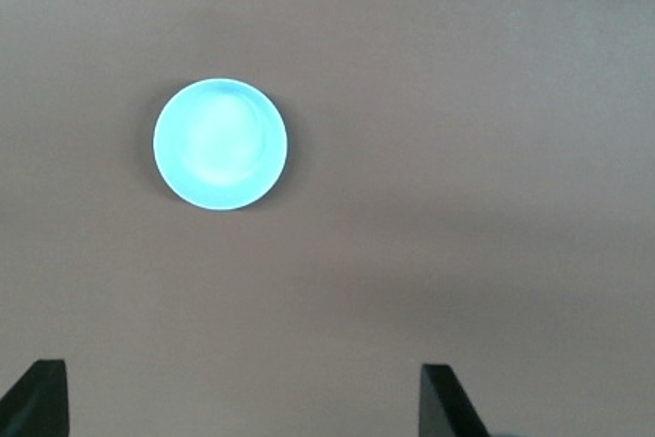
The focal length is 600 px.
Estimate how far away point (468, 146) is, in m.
0.593
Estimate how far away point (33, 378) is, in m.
0.136
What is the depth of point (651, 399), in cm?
65.4
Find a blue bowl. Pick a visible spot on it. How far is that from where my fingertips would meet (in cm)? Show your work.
Where the fingertips would meet: pixel (249, 377), depth ≈ 16.4 cm
Blue bowl: pixel (220, 141), depth ≈ 57.1 cm
Forward = object depth − fingertip depth = 57.1 − 16.4 = 40.7 cm
Right of the fingertips ≈ -5.4 cm
Down from the fingertips ≈ -7.6 cm
Distance = √(forward² + right² + down²) = √(40.7² + (-5.4)² + (-7.6)²) = 41.8 cm
